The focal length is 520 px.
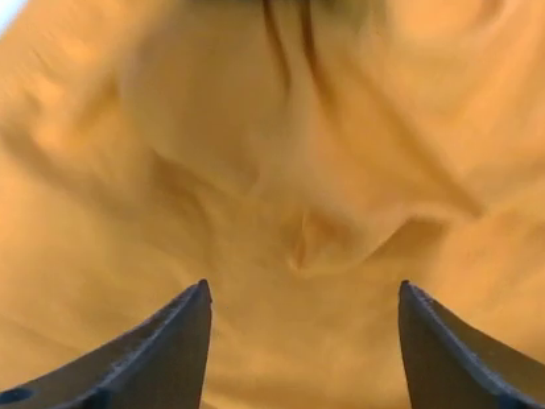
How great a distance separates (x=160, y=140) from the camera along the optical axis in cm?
20.1

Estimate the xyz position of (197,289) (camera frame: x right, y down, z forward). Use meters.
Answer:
(-0.020, 0.023, 0.143)

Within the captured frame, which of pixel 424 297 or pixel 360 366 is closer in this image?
pixel 424 297

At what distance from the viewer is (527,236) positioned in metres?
0.178

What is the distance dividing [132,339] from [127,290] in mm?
99

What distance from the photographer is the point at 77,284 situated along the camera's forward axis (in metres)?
0.202

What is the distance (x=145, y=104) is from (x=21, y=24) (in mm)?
68

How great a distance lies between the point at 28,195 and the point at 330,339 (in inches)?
5.15

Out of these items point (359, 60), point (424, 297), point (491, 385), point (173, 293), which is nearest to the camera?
point (491, 385)

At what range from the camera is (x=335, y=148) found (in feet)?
0.589

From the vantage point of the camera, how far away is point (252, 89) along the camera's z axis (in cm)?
19.1

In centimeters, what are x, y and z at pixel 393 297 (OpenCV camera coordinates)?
(4.5, 3.4, 18.5)

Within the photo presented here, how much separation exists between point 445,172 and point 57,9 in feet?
0.548

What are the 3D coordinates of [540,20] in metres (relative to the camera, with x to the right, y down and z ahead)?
(0.086, -0.059, 0.162)

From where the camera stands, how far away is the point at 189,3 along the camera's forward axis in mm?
203

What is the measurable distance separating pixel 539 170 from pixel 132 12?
164 millimetres

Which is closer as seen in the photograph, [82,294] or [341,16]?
[341,16]

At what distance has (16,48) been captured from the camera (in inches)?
8.66

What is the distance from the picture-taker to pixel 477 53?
0.161m

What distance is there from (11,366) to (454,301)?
17.0cm

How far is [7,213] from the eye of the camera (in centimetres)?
21.1

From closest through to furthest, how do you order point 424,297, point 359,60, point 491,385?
point 491,385 < point 424,297 < point 359,60

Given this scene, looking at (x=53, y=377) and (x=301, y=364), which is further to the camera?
(x=301, y=364)
